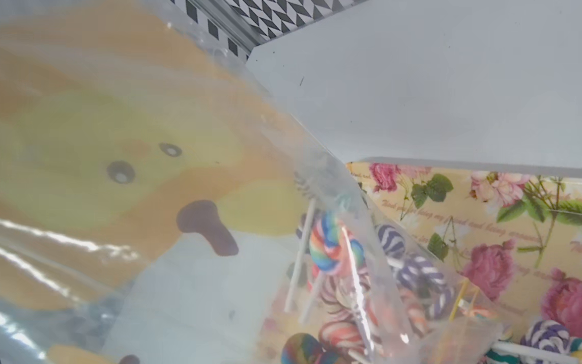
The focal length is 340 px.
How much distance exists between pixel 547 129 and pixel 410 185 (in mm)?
92

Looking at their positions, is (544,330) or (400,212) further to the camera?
(400,212)

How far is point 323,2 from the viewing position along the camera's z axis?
20.08 inches

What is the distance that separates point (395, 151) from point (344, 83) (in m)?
0.14

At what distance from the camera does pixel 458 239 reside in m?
0.19

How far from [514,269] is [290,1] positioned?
0.49 metres

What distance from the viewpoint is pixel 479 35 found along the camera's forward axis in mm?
276

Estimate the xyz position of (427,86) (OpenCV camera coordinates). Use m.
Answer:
(0.119, -0.076, 0.290)

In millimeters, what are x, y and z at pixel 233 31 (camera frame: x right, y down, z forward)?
(-92, -244, 683)

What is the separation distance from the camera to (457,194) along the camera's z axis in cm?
20.7

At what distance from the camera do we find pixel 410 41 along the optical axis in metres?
0.34

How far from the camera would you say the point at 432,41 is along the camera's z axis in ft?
1.04

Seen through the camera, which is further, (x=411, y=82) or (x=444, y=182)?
(x=411, y=82)

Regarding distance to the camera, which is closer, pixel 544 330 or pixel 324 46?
pixel 544 330

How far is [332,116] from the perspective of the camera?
1.253 feet

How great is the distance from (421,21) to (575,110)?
200 millimetres

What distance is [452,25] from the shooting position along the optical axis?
12.18 inches

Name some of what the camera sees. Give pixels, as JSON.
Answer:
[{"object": "ziploc bag", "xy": [66, 234]}]
